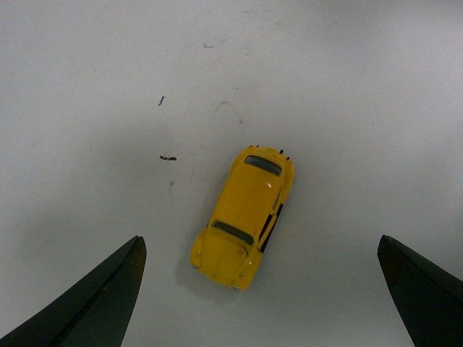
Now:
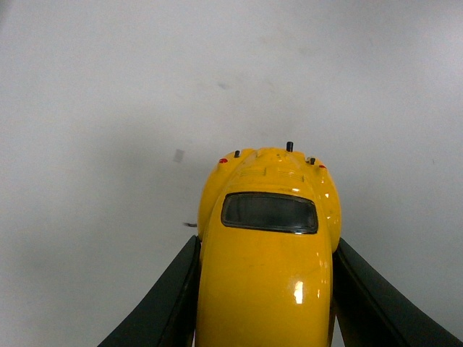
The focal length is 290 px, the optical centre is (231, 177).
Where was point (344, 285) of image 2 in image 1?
on the gripper
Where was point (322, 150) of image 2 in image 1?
[282, 105]
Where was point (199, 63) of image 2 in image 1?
[188, 25]
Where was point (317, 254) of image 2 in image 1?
moved
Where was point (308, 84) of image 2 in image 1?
[278, 50]
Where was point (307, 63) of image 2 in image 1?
[280, 33]
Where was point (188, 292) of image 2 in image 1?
on the gripper
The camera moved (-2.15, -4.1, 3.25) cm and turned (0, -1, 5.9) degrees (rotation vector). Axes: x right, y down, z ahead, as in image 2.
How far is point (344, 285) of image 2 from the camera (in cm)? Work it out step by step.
Same point in image 1: it moves with the camera, so can't triangulate
Depth by eye ≈ 7.9 cm
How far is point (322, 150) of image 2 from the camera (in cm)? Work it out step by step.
Same point in image 1: (282, 105)
Lens distortion: small
With the camera's turn undone = (282, 105) rotated by (0, 1, -5.9) degrees = (280, 100)
Parallax in y = 100 − 150 = -50 px
Pixels from centre = 100 − 177 = -77 px
Depth = (focal length × move down − pixels from centre × move ahead) ÷ parallax = (290 × (-4.1) − (-77) × 3.25) ÷ (-50) = (-1189 − (-250.25)) ÷ (-50) = -938.75 ÷ (-50) = 18.8 cm
